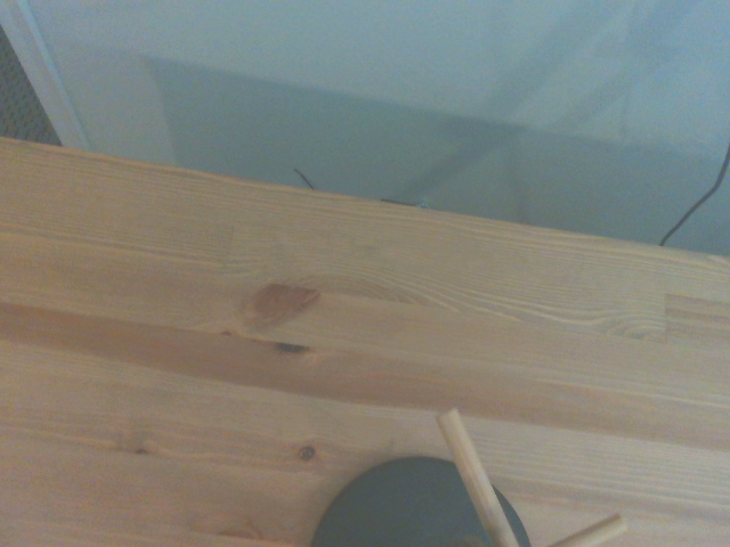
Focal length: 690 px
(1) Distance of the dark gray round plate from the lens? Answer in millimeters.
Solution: The distance between the lens and the dark gray round plate is 471 millimeters.
